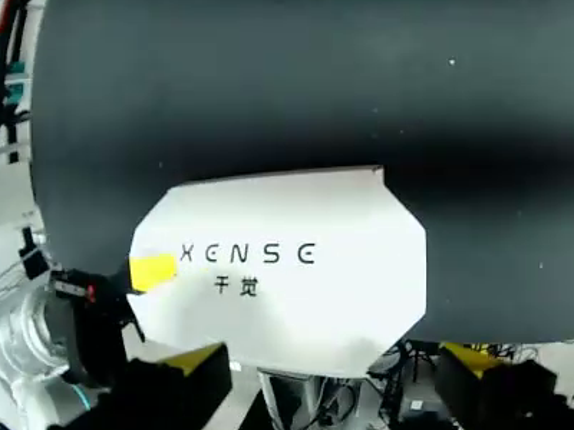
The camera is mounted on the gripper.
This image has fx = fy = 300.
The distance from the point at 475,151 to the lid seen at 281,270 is 18.4 cm.
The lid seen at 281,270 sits 21.6 cm from the camera.
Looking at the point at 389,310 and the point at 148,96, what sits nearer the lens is the point at 389,310.
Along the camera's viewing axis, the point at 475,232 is 22.7 cm out.
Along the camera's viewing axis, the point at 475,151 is 20.9 cm out.
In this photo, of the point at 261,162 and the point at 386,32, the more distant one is the point at 261,162.
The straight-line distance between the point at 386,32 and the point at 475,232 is 19.2 cm.
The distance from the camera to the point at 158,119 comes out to 31.7 cm.
